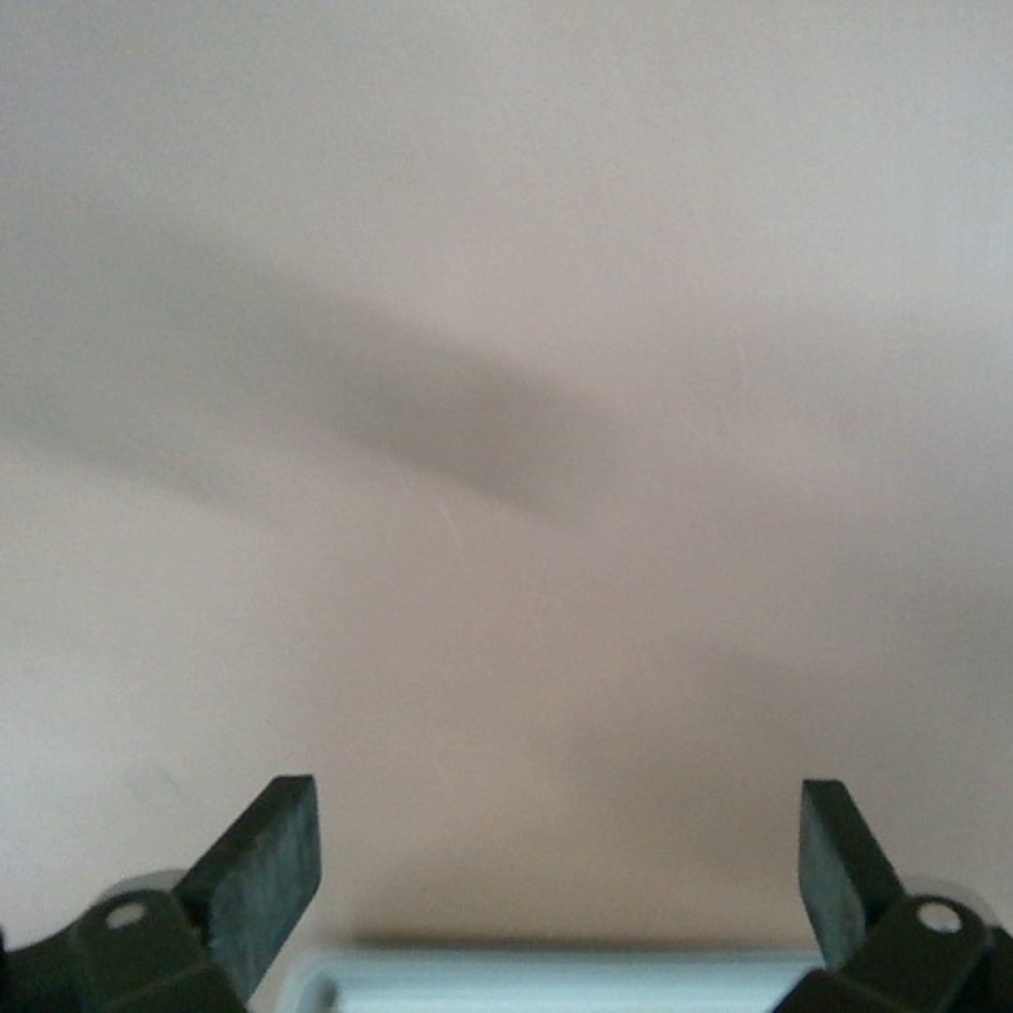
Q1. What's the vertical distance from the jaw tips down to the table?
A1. About 4.9 inches

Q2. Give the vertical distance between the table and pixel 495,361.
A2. About 0.0 inches

